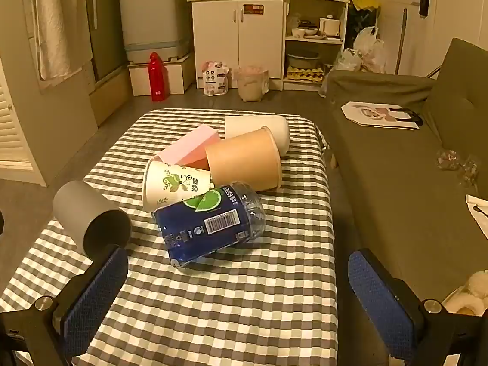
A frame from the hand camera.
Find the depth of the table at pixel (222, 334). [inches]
About 8.5 inches from the camera.
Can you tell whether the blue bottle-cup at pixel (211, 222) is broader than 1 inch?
yep
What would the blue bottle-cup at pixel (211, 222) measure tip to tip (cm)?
close to 10.5 centimetres
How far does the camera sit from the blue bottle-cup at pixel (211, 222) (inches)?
Around 10.2 inches.
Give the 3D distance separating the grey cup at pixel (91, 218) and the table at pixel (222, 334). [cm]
17.6 centimetres or so.
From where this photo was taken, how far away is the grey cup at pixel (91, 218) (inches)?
The depth is 9.6 inches.
